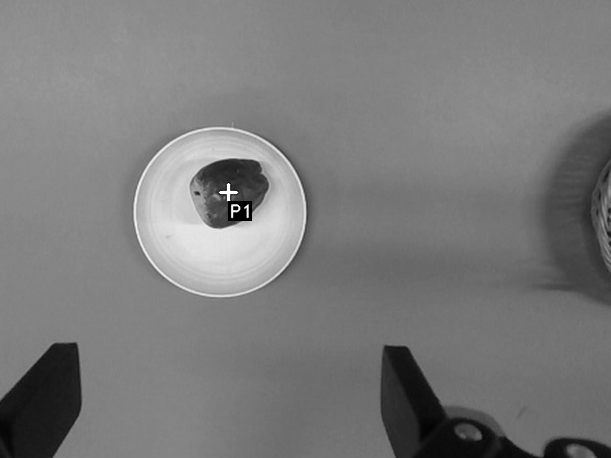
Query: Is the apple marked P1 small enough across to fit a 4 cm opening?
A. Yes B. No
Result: B. No
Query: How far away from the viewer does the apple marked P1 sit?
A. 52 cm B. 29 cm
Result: A. 52 cm
